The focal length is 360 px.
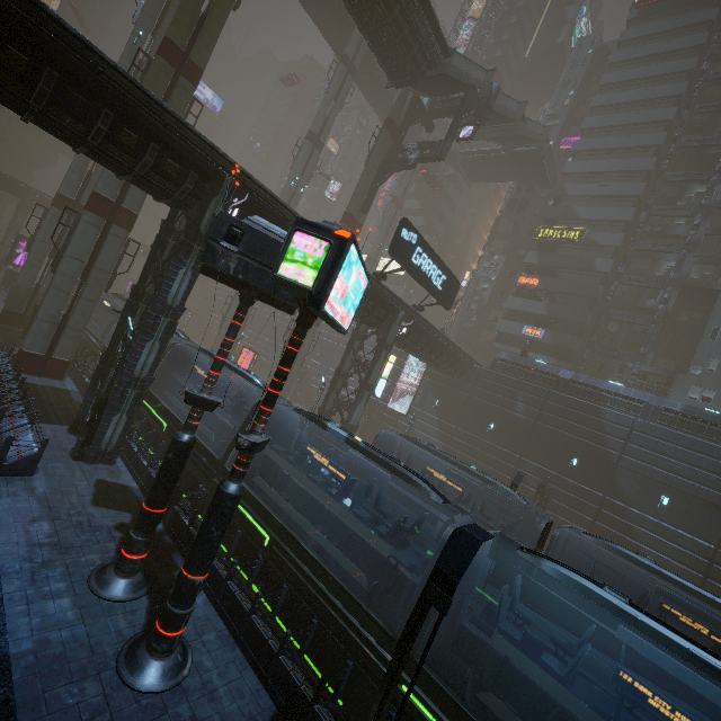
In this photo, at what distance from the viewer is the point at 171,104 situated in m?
19.9

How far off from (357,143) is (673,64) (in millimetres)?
52533

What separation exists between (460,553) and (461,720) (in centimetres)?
445

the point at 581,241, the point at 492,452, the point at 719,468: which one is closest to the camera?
the point at 719,468

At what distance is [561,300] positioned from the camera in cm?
4047

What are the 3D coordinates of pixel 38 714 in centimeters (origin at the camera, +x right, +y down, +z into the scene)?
(-520, 573, 583)

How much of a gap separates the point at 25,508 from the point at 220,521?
22.9 ft

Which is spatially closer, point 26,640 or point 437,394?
point 26,640

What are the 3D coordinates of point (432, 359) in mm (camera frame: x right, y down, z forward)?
(5866, -46, 29562)

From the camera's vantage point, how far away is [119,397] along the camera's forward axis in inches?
530

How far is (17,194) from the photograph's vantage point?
47812 millimetres

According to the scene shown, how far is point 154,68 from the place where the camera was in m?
19.0

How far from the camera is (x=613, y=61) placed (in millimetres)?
44219

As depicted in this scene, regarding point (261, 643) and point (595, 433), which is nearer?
point (261, 643)

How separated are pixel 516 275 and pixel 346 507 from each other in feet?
146

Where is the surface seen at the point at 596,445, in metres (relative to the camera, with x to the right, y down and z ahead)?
(17.49, 6.30, 26.72)

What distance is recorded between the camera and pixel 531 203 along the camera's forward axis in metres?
47.6

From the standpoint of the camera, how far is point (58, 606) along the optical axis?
7680mm

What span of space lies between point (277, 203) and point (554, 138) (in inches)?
1948

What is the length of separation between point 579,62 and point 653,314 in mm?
37890

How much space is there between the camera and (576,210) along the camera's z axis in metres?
41.9

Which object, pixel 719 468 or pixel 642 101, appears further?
pixel 642 101

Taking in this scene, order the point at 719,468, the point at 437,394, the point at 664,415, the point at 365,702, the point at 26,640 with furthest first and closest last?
the point at 437,394, the point at 664,415, the point at 719,468, the point at 365,702, the point at 26,640
